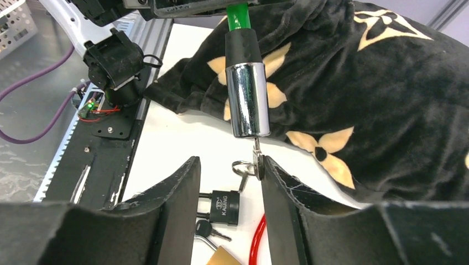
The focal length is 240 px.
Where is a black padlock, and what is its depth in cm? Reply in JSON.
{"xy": [223, 215], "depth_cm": 38.7}
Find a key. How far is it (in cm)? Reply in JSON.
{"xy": [206, 231], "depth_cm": 39.0}
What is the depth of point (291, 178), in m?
0.106
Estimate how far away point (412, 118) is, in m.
0.361
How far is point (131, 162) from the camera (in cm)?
44.0
